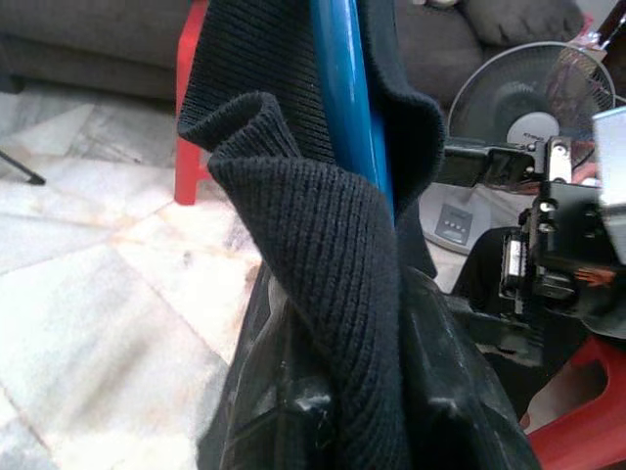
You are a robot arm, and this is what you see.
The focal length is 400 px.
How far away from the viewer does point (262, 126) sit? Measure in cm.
6.7 centimeters.
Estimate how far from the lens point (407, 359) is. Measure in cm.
6.1 centimeters.
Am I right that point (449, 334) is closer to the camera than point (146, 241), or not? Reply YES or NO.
YES.
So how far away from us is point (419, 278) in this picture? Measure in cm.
7.8 centimeters.
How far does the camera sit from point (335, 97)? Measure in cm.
7.4 centimeters.
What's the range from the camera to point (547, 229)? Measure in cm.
14.0 centimeters.
